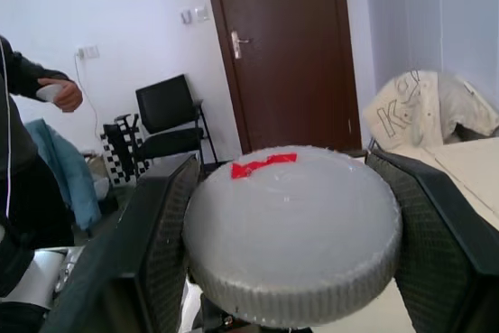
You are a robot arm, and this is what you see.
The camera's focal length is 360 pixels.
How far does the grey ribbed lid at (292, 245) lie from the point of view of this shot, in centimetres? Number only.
7.2
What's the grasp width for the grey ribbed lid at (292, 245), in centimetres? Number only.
4.6
